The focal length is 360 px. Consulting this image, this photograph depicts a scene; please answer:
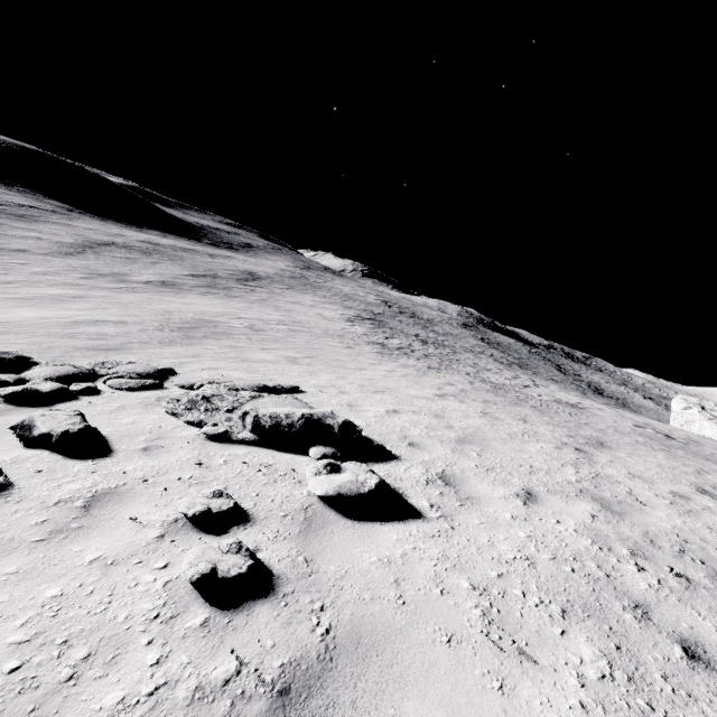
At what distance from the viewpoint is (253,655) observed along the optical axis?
2221 mm

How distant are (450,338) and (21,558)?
55546mm

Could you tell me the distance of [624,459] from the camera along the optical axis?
7.70 meters

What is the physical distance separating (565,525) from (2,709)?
486 centimetres

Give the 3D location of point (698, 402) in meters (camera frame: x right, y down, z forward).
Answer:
(41.67, 5.42, 43.94)

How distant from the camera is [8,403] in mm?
6398

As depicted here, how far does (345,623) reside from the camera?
253 cm

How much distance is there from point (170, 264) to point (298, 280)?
2530 cm

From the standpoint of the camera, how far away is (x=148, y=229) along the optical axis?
252ft

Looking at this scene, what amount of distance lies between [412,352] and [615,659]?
85.1 ft

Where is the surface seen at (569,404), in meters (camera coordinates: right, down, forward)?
(10.44, 2.30, 17.72)

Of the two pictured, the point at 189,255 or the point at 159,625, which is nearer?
the point at 159,625

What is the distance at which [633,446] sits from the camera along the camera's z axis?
950 centimetres

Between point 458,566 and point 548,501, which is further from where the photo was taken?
point 548,501

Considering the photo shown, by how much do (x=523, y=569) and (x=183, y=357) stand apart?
11804 mm

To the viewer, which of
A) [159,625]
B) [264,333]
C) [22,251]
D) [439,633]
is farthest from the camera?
[22,251]

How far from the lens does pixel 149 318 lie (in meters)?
20.1

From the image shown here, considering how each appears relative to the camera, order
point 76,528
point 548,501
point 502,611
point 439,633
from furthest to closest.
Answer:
point 548,501, point 76,528, point 502,611, point 439,633

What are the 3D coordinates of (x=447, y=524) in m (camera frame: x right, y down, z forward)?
(0.98, 1.83, 3.94)

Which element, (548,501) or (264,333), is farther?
(264,333)

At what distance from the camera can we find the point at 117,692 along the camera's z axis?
1933mm

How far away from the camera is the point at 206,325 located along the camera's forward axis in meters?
20.8

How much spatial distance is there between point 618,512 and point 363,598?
13.3 feet
